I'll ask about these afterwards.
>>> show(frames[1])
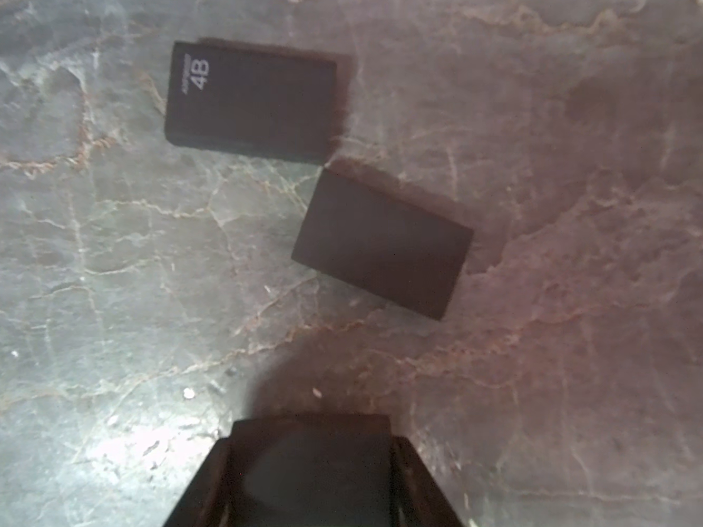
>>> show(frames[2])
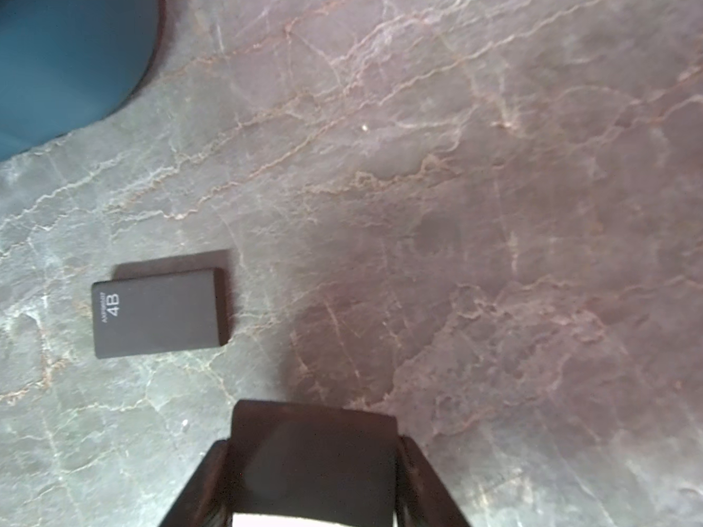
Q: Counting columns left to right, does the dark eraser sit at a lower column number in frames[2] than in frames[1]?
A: yes
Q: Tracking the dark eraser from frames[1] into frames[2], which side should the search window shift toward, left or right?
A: left
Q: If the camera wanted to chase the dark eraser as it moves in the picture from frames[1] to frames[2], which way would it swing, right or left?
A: left
